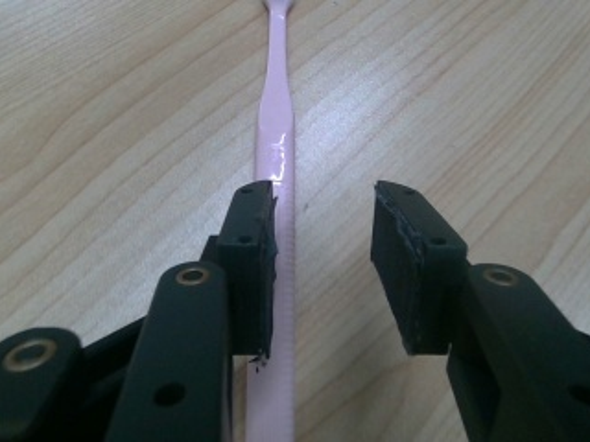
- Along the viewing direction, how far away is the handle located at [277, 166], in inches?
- Maybe 5.2 inches.
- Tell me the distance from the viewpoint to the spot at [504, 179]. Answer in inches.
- Estimated at 5.4 inches.
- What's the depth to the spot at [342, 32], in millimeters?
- 151 millimeters, roughly.
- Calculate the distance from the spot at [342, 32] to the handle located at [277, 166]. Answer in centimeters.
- It comes to 6.2 centimeters.
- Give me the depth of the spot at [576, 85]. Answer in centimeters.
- Roughly 15.3 centimeters.
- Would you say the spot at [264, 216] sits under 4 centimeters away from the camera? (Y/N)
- N
